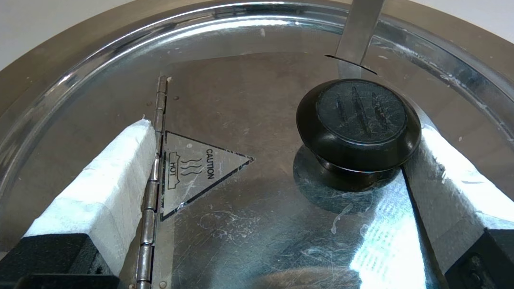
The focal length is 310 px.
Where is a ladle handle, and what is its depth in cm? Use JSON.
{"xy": [364, 19], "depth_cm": 15.1}
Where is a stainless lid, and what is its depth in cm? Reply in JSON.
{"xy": [237, 237], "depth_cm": 12.0}
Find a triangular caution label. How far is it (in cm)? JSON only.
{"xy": [196, 175], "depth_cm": 13.4}
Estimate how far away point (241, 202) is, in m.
0.128
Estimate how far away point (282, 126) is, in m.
0.149
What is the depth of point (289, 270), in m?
0.113
